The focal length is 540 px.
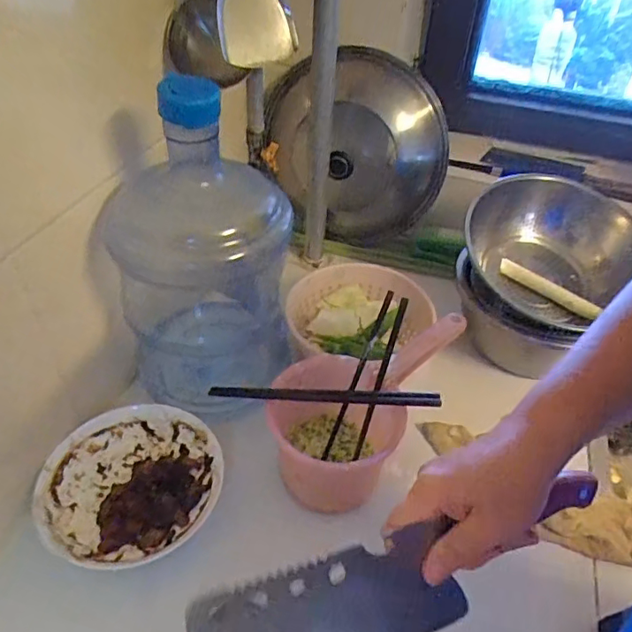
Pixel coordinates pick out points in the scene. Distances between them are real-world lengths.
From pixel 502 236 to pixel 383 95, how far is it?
11.04 inches

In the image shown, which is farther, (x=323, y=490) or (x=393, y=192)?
(x=393, y=192)

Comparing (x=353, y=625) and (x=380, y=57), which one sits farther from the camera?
(x=380, y=57)

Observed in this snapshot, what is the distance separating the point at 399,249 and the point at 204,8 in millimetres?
523

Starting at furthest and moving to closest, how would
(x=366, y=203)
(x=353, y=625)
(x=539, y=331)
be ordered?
(x=366, y=203) > (x=539, y=331) > (x=353, y=625)

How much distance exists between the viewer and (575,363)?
35.3 centimetres

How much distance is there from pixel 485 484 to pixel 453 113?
80.5 cm

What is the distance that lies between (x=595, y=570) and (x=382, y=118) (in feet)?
2.202

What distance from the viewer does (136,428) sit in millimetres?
661

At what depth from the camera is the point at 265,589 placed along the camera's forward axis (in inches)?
11.77

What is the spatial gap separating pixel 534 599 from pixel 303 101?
674 mm

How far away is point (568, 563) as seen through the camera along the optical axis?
579mm

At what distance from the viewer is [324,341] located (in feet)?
2.486

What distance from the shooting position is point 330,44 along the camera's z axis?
2.309ft

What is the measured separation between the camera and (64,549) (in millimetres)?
542

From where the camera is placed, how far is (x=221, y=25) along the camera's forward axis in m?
0.577

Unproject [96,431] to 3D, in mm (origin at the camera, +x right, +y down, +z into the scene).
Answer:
(-263, 139, 647)

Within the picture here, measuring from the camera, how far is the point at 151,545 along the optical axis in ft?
1.845

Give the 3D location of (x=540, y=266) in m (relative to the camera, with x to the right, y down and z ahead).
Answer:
(0.336, -0.074, 0.801)

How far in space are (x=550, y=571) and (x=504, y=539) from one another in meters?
0.312

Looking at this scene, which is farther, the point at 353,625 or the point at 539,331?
the point at 539,331

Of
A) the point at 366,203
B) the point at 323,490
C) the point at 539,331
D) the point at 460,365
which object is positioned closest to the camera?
the point at 323,490

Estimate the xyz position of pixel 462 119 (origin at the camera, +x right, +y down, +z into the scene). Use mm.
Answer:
(270, -361, 981)
